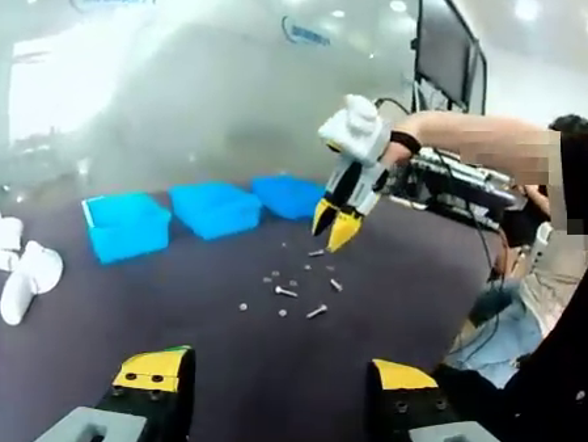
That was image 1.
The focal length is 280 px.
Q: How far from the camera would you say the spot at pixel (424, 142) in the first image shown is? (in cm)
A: 35.9 cm
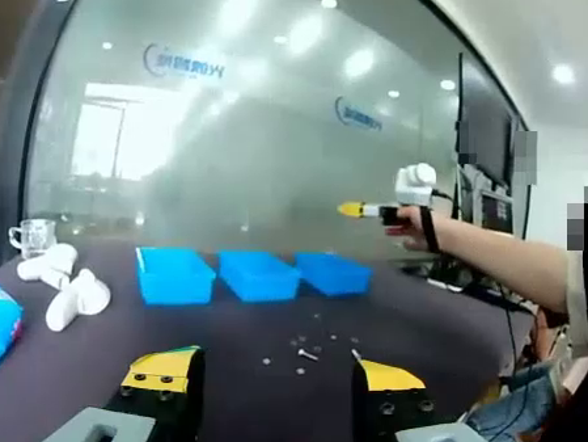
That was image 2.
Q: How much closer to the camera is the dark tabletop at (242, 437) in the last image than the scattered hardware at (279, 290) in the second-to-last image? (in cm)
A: 14.9 cm
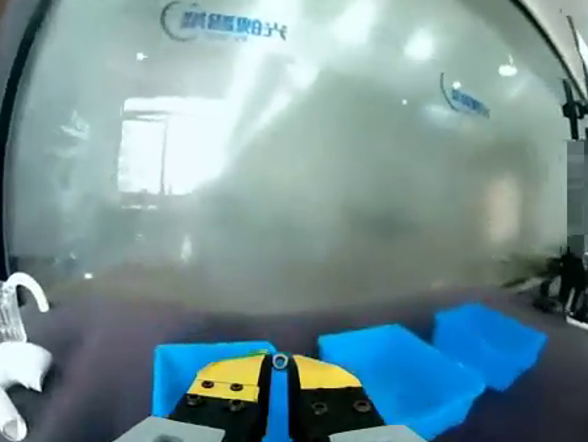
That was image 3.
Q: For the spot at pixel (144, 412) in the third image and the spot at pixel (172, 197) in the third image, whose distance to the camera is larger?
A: the spot at pixel (172, 197) in the third image
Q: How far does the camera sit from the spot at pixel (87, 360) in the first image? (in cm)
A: 16.8 cm
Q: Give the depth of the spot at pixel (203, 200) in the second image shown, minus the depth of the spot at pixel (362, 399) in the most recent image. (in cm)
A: 67.1 cm
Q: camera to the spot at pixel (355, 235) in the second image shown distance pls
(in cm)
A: 104.5 cm
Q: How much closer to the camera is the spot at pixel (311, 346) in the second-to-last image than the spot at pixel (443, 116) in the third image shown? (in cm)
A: 23.3 cm
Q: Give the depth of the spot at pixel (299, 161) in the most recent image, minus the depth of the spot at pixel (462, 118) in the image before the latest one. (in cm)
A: -25.2 cm
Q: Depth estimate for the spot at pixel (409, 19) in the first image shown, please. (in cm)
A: 116.1 cm
